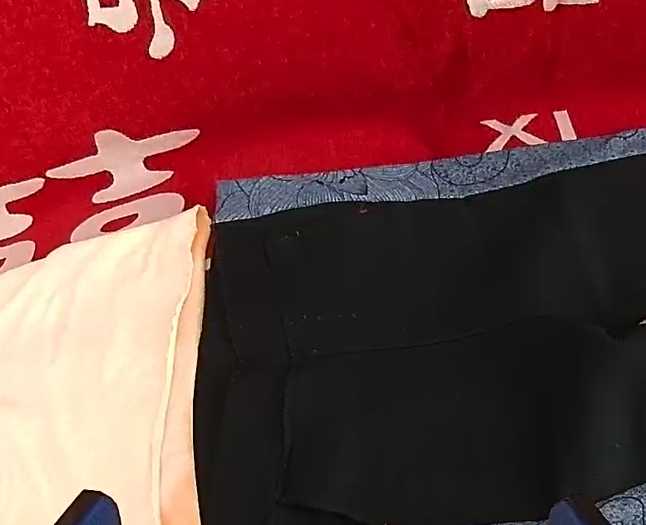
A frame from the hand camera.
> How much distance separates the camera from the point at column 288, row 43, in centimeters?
Close to 46.7 cm.
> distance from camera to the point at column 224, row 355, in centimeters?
39.3 cm from the camera.
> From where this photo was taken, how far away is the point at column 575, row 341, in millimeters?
The camera is 330 mm from the point at column 575, row 341.
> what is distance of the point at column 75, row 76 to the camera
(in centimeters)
The point at column 75, row 76 sits about 46.5 cm away.
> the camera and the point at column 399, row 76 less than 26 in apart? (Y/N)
Y
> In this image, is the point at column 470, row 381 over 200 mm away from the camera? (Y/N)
Y
